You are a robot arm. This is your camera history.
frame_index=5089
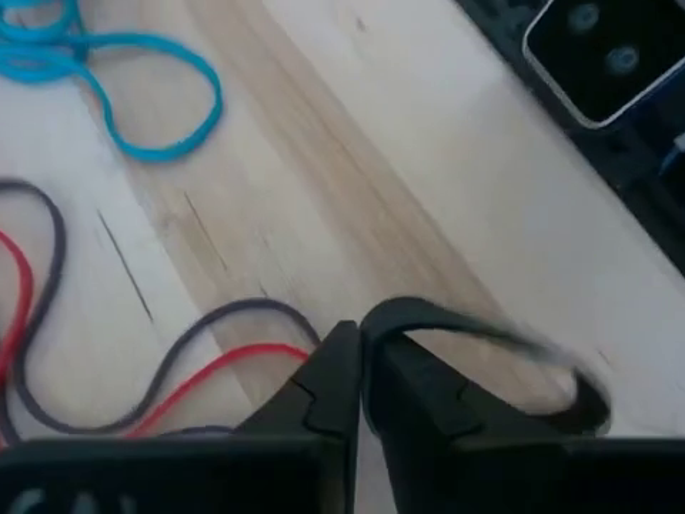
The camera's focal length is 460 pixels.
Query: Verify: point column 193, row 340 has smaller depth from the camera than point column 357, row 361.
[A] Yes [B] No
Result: [B]
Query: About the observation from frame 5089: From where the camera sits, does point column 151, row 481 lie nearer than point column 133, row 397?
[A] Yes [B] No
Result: [A]
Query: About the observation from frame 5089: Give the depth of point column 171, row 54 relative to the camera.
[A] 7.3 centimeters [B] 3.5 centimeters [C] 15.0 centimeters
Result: [C]
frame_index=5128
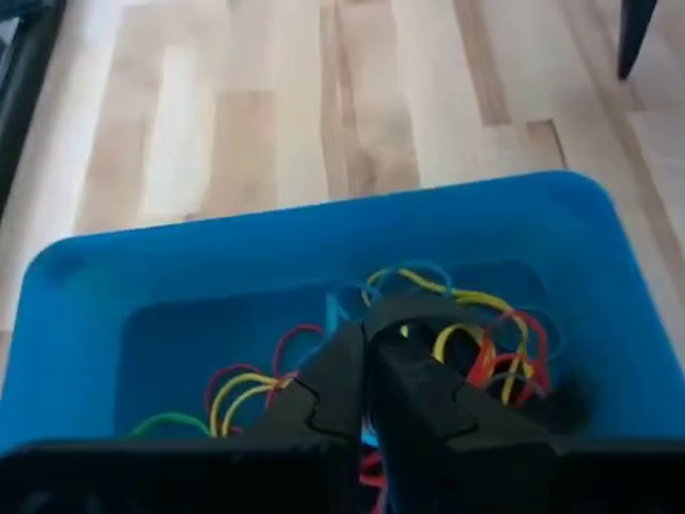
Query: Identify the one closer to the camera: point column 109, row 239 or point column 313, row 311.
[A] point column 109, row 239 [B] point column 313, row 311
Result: [A]
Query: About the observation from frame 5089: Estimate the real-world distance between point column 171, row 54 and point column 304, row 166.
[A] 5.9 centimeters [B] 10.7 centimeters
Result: [A]
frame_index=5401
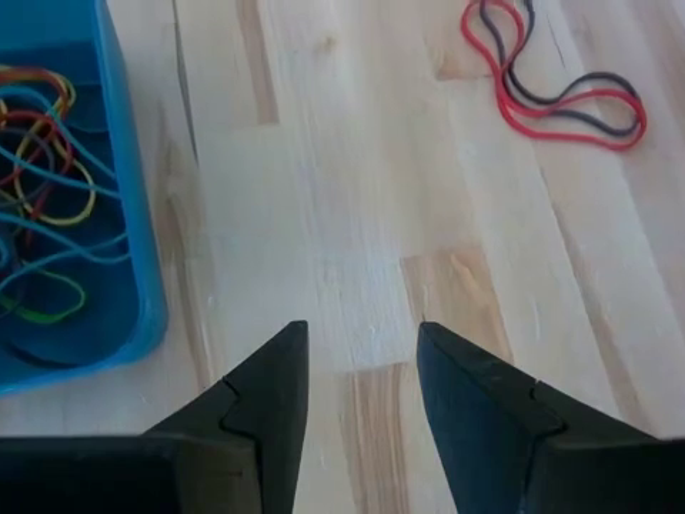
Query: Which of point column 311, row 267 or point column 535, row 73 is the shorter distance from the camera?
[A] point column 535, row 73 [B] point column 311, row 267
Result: [B]
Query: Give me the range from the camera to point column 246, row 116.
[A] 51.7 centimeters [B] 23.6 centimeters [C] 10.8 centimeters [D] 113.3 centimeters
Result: [B]
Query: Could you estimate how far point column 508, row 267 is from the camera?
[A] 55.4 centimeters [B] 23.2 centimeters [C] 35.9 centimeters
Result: [B]
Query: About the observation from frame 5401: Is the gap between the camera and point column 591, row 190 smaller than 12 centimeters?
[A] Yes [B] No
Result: [B]
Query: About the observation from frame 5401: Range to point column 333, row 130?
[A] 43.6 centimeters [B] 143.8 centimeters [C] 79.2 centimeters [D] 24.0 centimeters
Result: [D]
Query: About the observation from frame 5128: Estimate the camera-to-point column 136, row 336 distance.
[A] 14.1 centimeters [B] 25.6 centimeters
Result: [B]
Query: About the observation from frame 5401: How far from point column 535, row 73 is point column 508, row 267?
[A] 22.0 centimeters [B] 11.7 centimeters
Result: [B]
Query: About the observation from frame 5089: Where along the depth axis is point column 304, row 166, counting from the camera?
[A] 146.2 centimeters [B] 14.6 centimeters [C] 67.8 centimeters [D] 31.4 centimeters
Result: [B]
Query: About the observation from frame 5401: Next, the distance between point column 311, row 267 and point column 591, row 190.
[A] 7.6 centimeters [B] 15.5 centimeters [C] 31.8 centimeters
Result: [B]
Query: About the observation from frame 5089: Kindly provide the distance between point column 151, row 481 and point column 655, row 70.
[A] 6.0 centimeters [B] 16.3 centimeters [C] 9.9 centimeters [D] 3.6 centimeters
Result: [B]
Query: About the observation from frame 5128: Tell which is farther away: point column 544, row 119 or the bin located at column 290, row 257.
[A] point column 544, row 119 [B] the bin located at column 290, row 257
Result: [A]
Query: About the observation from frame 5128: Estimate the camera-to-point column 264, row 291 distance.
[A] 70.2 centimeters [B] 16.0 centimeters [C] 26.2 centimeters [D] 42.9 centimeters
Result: [C]
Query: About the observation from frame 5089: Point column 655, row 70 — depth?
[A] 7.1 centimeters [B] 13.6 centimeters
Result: [B]
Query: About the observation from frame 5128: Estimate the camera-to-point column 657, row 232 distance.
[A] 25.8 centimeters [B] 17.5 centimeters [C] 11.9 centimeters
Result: [A]
